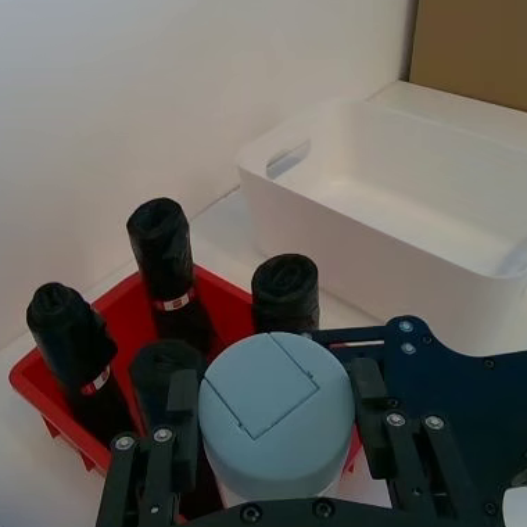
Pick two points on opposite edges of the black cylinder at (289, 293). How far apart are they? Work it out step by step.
Actual size ~ 4.2 cm
Opposite edges: (253, 293), (318, 293)
Size in the image = 318 - 253 = 65 px
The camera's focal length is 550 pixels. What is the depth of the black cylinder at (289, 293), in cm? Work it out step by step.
Depth = focal length * actual size / size in the image = 550 * 4.2 / 65 = 35.5 cm
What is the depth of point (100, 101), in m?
0.52
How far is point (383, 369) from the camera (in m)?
0.21
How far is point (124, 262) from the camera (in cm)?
62.0
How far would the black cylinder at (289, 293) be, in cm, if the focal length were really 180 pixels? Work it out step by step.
Depth = focal length * actual size / size in the image = 180 * 4.2 / 65 = 11.6 cm
